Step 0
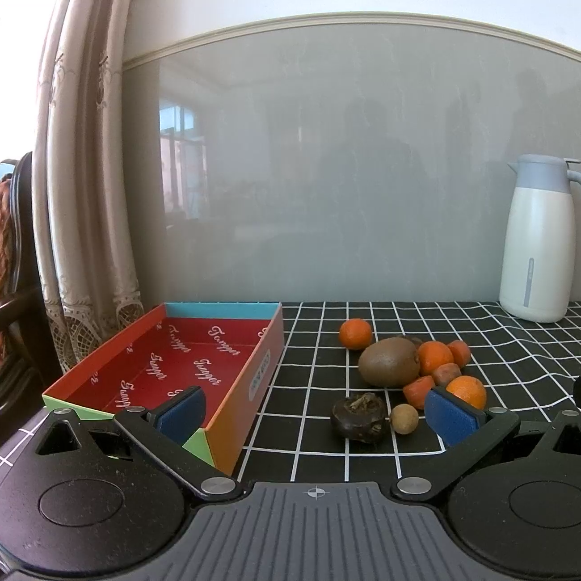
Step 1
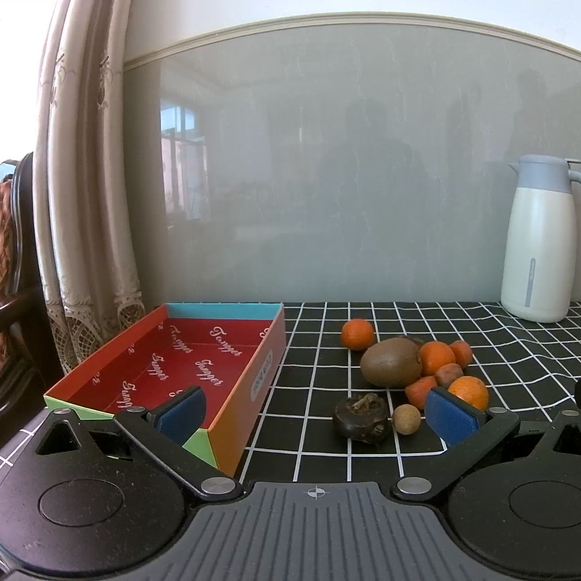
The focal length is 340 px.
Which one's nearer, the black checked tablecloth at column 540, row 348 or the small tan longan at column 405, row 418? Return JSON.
{"result": "small tan longan"}

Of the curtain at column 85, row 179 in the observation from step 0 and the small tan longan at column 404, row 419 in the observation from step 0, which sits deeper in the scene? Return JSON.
{"result": "curtain"}

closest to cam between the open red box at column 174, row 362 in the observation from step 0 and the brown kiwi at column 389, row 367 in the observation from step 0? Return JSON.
{"result": "brown kiwi"}

